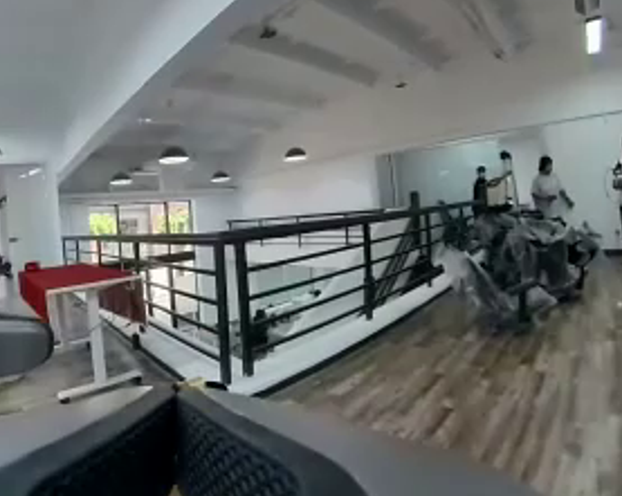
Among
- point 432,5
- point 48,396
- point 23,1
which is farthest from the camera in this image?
point 432,5

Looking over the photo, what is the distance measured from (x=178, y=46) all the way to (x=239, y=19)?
1.529 feet

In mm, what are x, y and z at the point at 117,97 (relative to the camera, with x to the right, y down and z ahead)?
(-1615, -1341, 2437)

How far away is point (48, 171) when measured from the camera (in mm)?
4239

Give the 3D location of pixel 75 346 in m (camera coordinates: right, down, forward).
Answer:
(-2.005, 0.948, 2.450)

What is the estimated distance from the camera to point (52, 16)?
255.9cm

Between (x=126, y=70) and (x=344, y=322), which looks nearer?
(x=126, y=70)

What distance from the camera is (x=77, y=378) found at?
1.92 meters

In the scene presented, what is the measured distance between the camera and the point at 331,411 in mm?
1868

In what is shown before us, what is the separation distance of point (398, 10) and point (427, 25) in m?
0.71

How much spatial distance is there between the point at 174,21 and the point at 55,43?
297.8cm

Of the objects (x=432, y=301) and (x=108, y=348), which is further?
(x=432, y=301)

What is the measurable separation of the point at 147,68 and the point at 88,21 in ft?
6.76

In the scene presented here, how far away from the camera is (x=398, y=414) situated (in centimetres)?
182.4

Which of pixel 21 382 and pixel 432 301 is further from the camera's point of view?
pixel 432 301

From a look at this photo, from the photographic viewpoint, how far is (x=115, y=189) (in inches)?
206.02

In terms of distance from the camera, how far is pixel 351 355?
2611 millimetres

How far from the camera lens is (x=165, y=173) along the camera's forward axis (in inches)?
230.90

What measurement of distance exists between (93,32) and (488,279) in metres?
4.60

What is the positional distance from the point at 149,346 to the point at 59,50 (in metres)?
4.18

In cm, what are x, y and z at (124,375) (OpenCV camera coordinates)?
(-118.3, 90.2, 196.7)

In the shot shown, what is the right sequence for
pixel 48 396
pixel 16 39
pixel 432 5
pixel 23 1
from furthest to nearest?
1. pixel 432 5
2. pixel 16 39
3. pixel 23 1
4. pixel 48 396

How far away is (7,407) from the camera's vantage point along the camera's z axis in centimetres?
140.1
